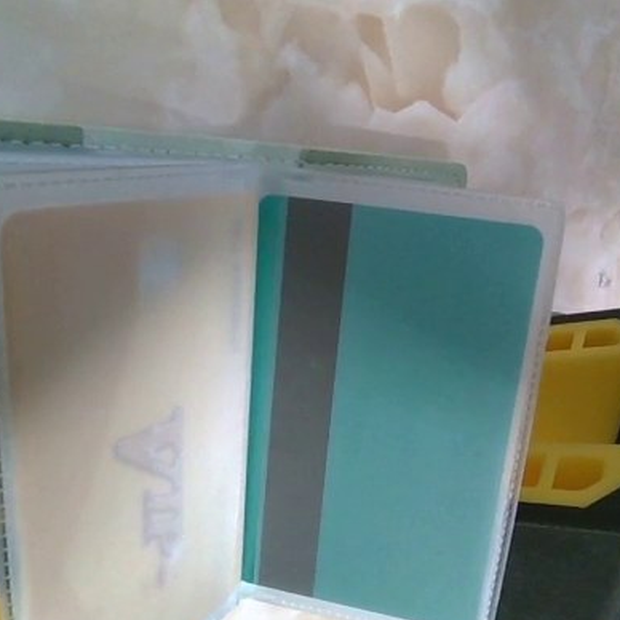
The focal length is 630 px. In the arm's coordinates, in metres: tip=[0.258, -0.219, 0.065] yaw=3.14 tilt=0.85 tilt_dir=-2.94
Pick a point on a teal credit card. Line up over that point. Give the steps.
Teal credit card: pixel (400, 419)
Going straight down, the gripper lands at: (230, 466)
Error right in the picture ≈ 0.018 m
Error up in the picture ≈ 0.010 m
Picture right, in the arm's axes = (cos(yaw), sin(yaw)) = (cos(3.14), sin(3.14)) = (-1.000, 0.002)
Picture up, in the arm's axes = (-sin(yaw), cos(yaw)) = (-0.002, -1.000)
Move = error right × picture right + error up × picture up = 0.018 × (-1.000, 0.002) + 0.010 × (-0.002, -1.000) = (-0.018, -0.010) m
New position = tip + move = (0.258, -0.219) + (-0.018, -0.010) = (0.240, -0.229) m
Length of the move = √((-0.018)² + (-0.010)²) = 0.021 m
Lined up before moving (within 0.02 m)? 0.021 ≥ 0.02, so no
